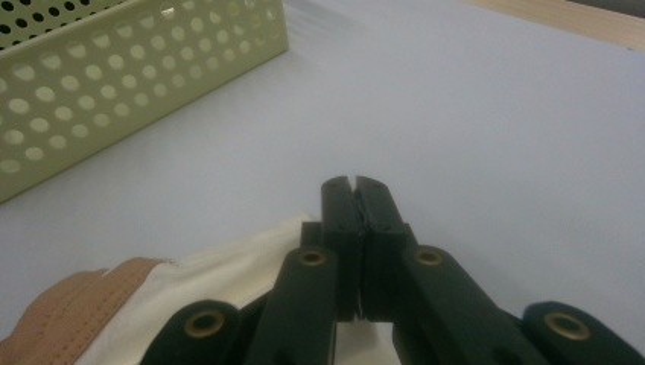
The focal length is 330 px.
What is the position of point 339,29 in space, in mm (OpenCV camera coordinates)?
(17, -145, 313)

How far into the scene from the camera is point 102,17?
0.194 meters

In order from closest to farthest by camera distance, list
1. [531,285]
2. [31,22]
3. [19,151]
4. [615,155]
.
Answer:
[531,285]
[615,155]
[19,151]
[31,22]

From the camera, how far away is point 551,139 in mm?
197

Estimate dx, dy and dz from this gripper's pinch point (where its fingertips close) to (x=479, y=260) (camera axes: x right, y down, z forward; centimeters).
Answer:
(6.6, 3.1, 4.5)

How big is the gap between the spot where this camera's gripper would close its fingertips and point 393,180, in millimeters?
88

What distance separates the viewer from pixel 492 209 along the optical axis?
173mm

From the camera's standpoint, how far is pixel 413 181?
0.625ft

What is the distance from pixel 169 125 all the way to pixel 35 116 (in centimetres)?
7.8

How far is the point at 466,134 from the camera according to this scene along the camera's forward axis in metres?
0.208

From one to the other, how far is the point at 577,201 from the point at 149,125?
0.935 feet

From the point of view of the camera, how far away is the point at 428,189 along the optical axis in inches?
7.34

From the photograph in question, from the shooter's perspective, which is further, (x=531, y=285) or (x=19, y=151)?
(x=19, y=151)

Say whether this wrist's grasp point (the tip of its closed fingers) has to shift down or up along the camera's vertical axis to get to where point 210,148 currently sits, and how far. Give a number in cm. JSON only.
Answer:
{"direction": "up", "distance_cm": 3.1}

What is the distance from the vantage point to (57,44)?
18.9 centimetres

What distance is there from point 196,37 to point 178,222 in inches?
5.41

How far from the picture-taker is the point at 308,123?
0.234 metres

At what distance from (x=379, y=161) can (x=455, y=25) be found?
17.8 centimetres

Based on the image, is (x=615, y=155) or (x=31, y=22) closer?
(x=615, y=155)

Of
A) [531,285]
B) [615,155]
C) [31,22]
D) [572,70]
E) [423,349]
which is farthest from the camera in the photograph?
[31,22]

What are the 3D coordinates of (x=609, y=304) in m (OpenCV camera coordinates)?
(0.121, 0.051, 0.138)

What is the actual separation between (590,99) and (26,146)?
0.367m

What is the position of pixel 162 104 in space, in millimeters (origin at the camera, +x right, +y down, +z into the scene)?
(-123, -60, 252)

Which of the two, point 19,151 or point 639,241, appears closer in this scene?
point 639,241

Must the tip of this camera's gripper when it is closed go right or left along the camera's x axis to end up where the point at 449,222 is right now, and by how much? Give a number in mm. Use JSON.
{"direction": "right", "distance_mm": 57}

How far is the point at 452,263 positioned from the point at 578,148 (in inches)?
6.98

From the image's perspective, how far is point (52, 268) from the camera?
0.608 ft
